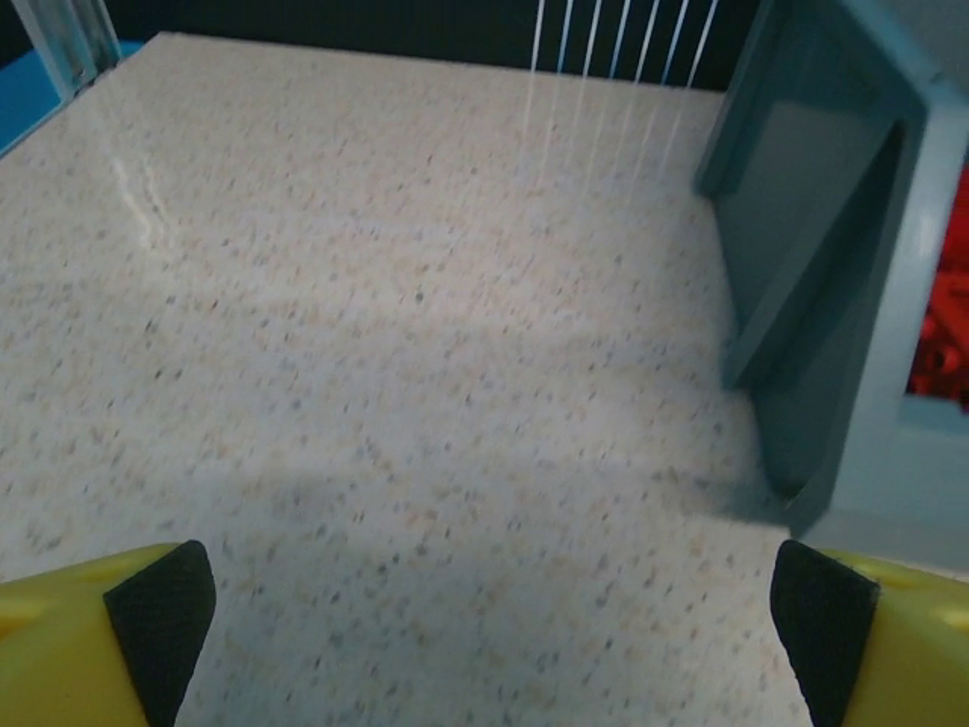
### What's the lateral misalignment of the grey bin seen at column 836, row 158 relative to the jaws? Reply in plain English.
It comes to 10.2 cm to the right.

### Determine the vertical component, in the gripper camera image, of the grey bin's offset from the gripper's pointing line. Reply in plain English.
Shift 4.8 cm up to line up.

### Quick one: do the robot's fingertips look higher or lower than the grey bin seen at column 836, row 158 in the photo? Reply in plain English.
In the photo, the robot's fingertips appear lower than the grey bin seen at column 836, row 158.

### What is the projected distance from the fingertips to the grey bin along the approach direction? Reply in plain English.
11.8 cm from the fingertips.

